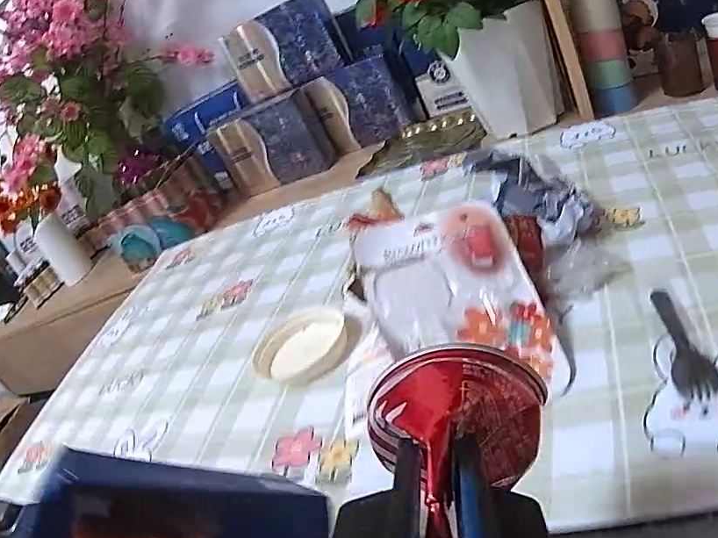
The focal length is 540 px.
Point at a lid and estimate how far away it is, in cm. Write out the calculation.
Pixel: (309, 343)
Opposite edges: (257, 373), (346, 324)
Span in the image = √((346 − 257)² + (373 − 324)²) = 102 px
Actual span ≈ 9.3 cm
Depth = focal length × actual span / span in the image = 540 × 9.3 / 102 = 49.2 cm
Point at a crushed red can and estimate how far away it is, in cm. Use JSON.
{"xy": [441, 395], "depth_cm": 13.4}
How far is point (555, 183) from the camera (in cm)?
43.3
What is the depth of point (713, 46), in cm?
62.4
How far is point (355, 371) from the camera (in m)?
0.423
